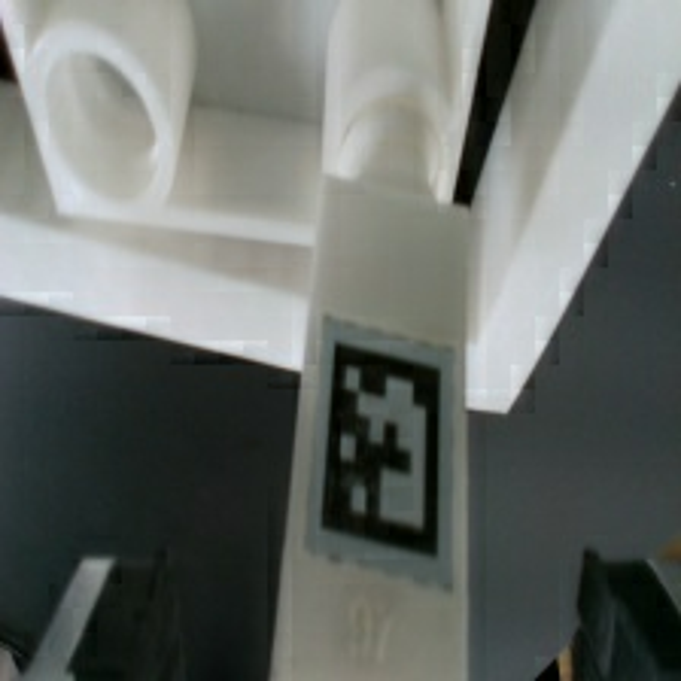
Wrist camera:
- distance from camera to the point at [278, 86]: 0.140 metres
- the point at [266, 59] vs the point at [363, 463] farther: the point at [266, 59]
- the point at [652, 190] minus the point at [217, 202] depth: 0.025 metres
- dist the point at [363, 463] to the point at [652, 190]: 0.127 metres
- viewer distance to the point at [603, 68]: 0.106 metres
